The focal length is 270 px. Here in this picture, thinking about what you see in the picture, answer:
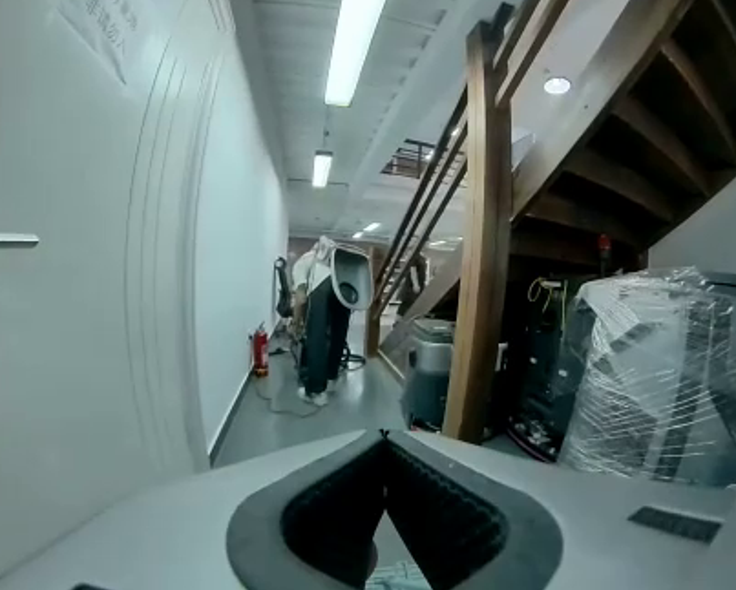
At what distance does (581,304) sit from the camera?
894 millimetres

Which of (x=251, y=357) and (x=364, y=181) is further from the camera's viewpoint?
(x=364, y=181)

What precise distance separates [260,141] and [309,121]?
1019 millimetres

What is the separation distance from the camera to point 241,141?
6.317ft

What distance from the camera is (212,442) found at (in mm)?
1478

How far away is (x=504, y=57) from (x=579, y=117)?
65.6 centimetres

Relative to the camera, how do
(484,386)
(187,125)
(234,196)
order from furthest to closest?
(234,196), (484,386), (187,125)

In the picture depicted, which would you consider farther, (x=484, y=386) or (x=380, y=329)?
(x=380, y=329)

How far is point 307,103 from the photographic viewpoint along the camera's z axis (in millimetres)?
2778

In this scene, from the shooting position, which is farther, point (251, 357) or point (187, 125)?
point (251, 357)

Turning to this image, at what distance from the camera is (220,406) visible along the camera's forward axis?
5.569 feet

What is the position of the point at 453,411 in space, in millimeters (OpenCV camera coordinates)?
(475, 655, 1424)

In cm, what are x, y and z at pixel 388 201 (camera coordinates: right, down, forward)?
(33.0, -157.6, 451.8)

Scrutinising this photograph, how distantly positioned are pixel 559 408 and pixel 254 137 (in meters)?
3.254

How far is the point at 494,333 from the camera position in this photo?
1.341 meters

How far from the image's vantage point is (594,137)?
99.2 cm

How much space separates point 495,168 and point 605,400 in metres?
1.174

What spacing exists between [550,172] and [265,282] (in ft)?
11.048

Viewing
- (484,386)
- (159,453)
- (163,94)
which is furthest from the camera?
(484,386)

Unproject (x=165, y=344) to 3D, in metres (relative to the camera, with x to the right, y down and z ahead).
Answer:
(-0.836, 0.199, 0.993)

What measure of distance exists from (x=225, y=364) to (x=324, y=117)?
9.846 feet

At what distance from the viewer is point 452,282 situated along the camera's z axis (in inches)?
74.34

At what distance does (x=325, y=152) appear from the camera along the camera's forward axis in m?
3.346
